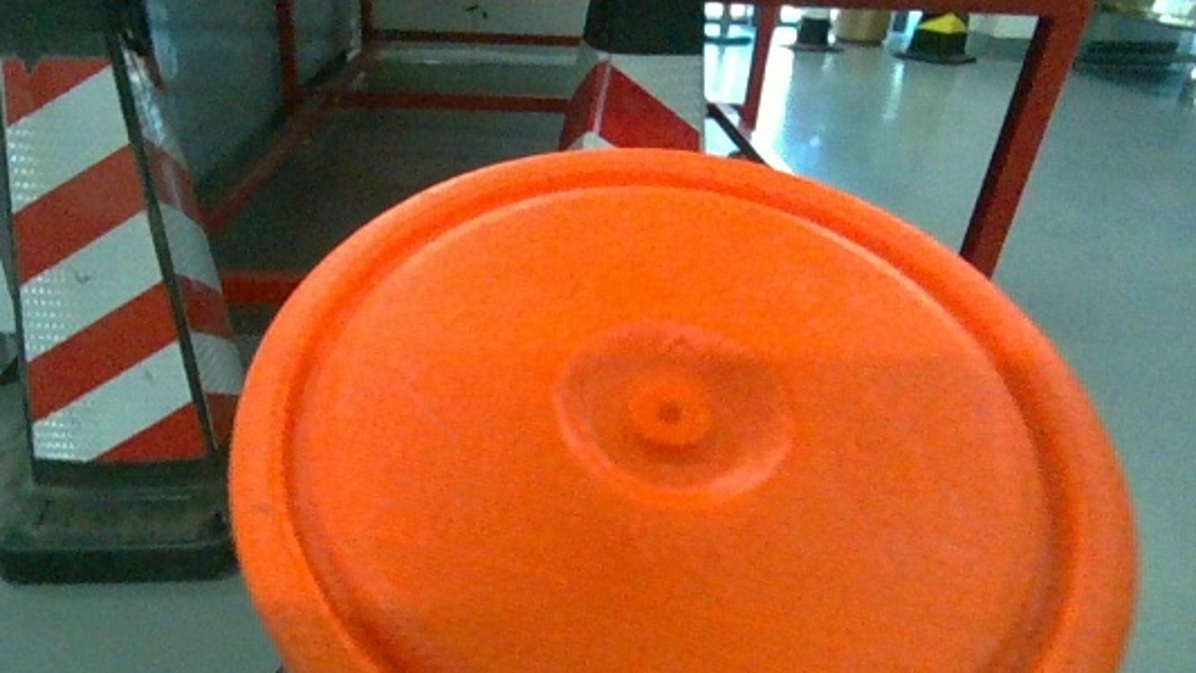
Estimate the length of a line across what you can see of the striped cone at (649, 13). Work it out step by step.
Actual size ≈ 10.9 cm
Endpoints: (589, 13), (703, 13)
Size in pixels = 703 - 589 = 114 px
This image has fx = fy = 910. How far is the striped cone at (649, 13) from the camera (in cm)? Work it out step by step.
Distance from the camera = focal length · actual size / size in pixels = 910 · 10.9 / 114 = 87.0 cm
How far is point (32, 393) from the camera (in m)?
0.915
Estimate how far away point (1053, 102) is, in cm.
112.2
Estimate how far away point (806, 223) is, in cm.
6.7
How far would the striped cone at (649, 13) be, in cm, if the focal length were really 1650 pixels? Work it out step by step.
Distance from the camera = focal length · actual size / size in pixels = 1650 · 10.9 / 114 = 157.8 cm
